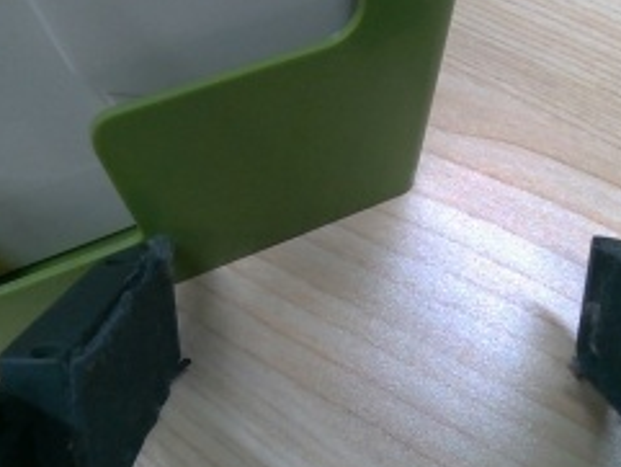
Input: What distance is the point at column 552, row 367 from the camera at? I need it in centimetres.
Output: 10.4 cm
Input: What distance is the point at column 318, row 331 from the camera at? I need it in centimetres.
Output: 10.9 cm
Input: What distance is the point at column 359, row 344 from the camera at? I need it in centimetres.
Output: 10.7 cm
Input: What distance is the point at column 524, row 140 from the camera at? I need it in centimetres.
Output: 13.0 cm
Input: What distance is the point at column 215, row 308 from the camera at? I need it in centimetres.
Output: 11.0 cm
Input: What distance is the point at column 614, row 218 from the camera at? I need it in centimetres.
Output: 11.9 cm
